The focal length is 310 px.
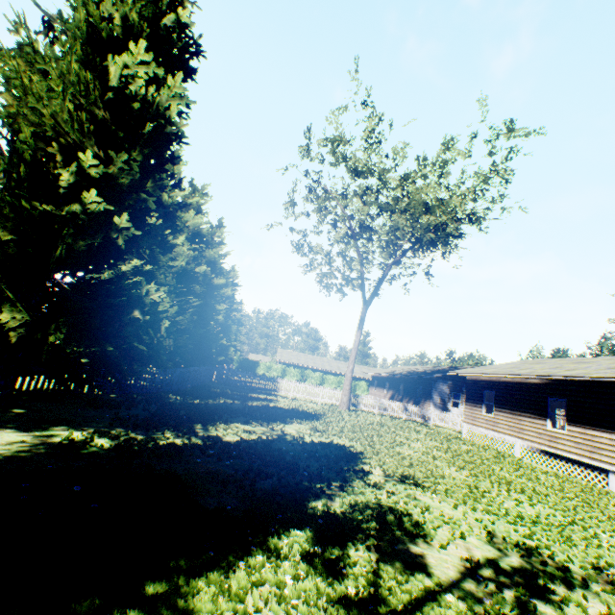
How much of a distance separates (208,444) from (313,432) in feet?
17.1

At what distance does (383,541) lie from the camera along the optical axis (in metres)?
4.61

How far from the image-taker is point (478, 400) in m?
21.2

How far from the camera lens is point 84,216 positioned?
24.2 feet

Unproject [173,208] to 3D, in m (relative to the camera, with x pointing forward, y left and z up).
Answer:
(14.58, 6.36, 4.72)

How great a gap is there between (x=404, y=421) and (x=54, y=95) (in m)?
27.3

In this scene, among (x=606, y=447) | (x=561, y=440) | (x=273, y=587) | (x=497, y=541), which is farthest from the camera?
(x=561, y=440)

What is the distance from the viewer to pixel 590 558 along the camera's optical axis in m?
5.60

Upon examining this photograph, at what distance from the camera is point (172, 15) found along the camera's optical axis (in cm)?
877

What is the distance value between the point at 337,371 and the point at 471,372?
34.5 meters

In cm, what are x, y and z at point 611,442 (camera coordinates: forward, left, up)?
(1269, -1255, -557)

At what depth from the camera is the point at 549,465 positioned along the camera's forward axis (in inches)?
599

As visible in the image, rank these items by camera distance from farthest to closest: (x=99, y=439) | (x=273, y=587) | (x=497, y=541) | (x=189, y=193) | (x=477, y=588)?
(x=189, y=193)
(x=99, y=439)
(x=497, y=541)
(x=477, y=588)
(x=273, y=587)

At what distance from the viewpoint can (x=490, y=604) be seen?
146 inches

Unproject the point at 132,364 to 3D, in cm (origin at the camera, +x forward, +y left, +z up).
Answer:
(1198, 683, -223)

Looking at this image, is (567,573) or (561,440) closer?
(567,573)

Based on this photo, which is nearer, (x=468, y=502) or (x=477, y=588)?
(x=477, y=588)

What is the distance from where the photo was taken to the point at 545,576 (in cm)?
459

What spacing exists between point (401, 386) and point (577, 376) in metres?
28.5

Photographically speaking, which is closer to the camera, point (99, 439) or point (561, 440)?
point (99, 439)

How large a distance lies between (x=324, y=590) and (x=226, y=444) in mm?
5115

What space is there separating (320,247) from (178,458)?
19112 millimetres

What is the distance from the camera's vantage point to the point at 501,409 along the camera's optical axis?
62.3ft
